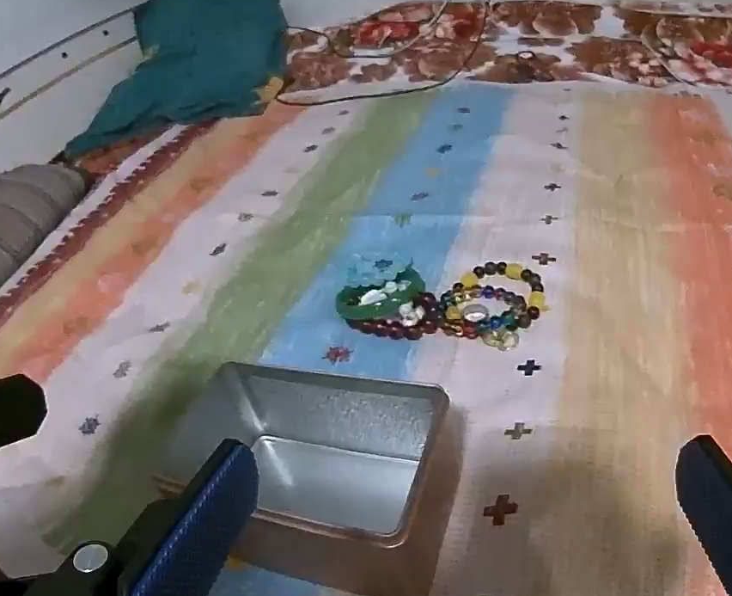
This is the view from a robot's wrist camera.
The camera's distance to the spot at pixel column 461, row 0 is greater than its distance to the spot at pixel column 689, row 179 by 20.8 inches.
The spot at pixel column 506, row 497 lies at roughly 10.3 inches from the camera.
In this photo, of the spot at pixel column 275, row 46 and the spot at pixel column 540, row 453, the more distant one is the spot at pixel column 275, row 46.
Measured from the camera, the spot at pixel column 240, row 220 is 23.0 inches away.
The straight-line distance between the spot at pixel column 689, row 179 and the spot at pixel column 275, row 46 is 34.9 inches.
